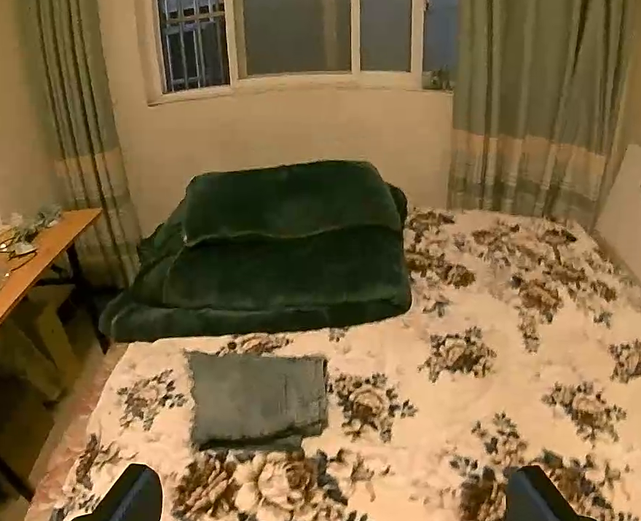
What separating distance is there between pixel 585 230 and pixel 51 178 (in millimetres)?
2743

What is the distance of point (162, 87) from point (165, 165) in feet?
1.406

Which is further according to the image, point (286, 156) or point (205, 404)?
point (286, 156)

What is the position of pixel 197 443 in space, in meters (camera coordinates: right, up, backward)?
(-0.281, -0.403, -0.933)

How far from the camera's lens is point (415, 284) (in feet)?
4.855

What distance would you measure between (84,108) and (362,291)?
1.681 metres

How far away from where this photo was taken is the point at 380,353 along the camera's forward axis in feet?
3.931

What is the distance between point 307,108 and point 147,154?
879 mm

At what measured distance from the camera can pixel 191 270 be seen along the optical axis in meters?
1.359

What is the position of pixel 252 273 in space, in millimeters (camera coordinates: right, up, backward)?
(-206, -37, -1364)

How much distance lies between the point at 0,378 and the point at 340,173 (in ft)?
5.231

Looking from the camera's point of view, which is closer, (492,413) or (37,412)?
(492,413)

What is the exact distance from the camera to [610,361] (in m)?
1.137

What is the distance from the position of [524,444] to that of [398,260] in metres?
0.695

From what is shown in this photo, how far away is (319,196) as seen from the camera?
1.530 metres

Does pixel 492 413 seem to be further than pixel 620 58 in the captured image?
No

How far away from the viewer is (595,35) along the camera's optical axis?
5.227 feet

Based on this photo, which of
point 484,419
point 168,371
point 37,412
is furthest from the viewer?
point 37,412

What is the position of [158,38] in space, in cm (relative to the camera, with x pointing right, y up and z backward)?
(-81.9, 117.5, -203.9)

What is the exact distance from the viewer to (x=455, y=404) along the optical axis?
3.373ft

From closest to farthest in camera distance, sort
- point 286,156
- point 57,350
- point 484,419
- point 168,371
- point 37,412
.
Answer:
point 484,419, point 168,371, point 37,412, point 57,350, point 286,156

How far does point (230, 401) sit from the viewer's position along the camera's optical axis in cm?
98.7

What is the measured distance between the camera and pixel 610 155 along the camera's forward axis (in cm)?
183.4
